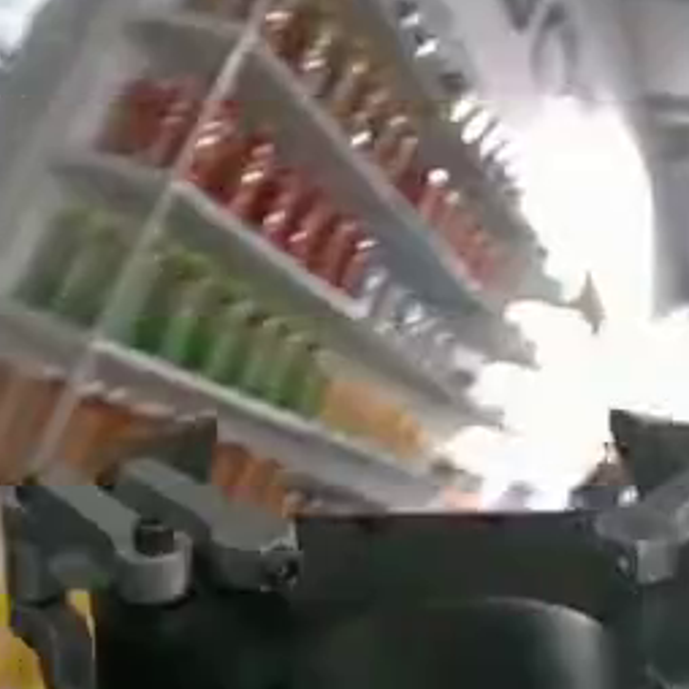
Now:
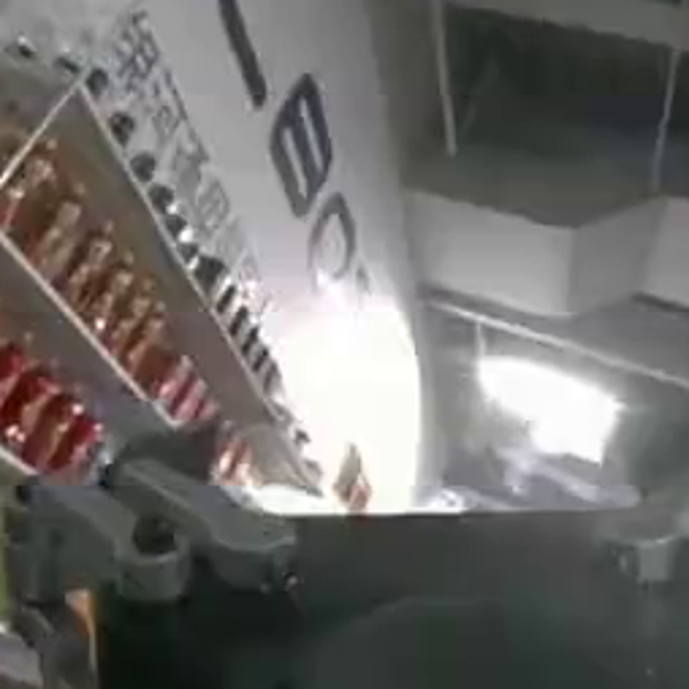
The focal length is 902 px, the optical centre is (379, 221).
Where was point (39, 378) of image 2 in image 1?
[314, 198]
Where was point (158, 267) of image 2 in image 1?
[405, 84]
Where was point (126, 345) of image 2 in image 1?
[384, 164]
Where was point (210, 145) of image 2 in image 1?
out of view
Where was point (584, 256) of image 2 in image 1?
out of view
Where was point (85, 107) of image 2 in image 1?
out of view
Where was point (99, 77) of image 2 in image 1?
out of view
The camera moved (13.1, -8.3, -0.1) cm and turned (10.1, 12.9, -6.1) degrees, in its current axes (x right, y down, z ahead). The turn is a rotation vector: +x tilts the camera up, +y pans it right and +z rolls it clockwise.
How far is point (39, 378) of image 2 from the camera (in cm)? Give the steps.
Match in image 1: (314, 198)
Lens distortion: small
Without the rotation = (314, 198) rotated by (-10.1, -12.9, 6.1) degrees = (95, 342)
Shift in x = 95 - 39 = 56 px
Pixels from centre = 95 - 379 = -284 px
Depth = (focal length · move right - pixels from centre · move ahead) / shift = (902 · 13.1 - (-284) · (-0.1)) / 56 = (11816.2 - 28.4) / 56 = 11787.8 / 56 = 210.5 cm
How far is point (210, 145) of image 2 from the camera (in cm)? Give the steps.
Match in image 1: out of view, so can't triangulate
Estimated depth ≈ 309.8 cm
